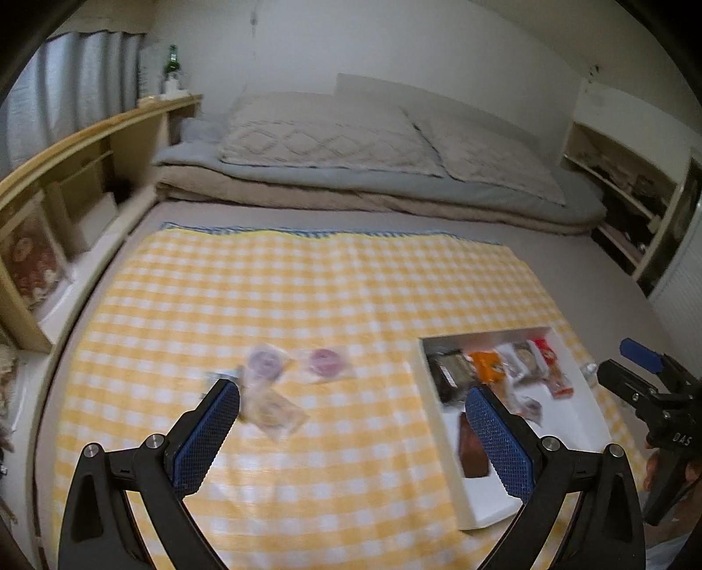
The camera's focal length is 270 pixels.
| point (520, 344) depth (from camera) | 430mm |
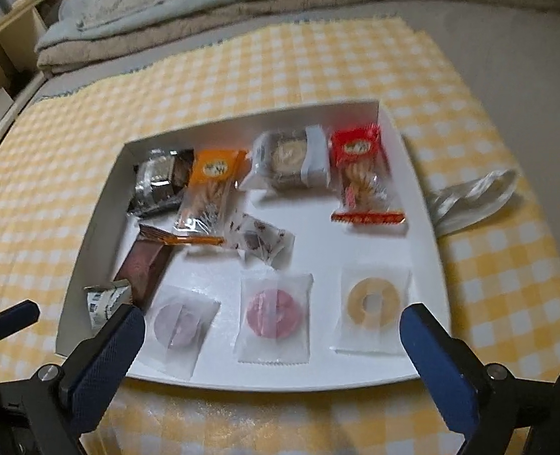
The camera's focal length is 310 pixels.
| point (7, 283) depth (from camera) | 329mm |
